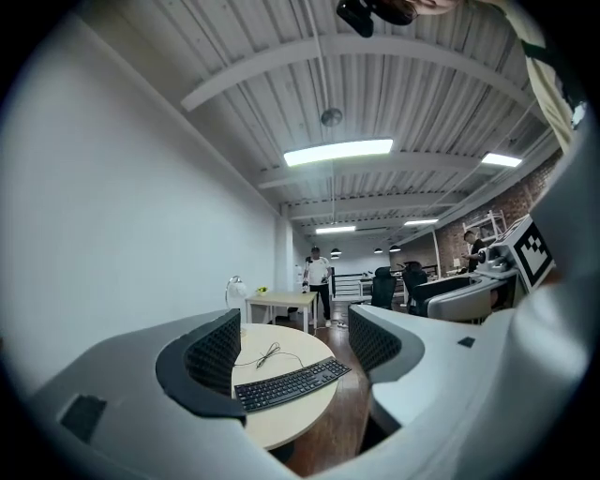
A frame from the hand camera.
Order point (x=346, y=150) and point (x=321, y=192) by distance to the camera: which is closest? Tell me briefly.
The nearer one is point (x=346, y=150).

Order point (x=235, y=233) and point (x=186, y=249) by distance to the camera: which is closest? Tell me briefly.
The nearer one is point (x=186, y=249).

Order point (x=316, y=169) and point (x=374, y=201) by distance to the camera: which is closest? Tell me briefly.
The nearer one is point (x=316, y=169).

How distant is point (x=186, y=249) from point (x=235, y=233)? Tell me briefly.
Straight line: 0.83 metres.

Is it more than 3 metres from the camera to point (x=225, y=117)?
No

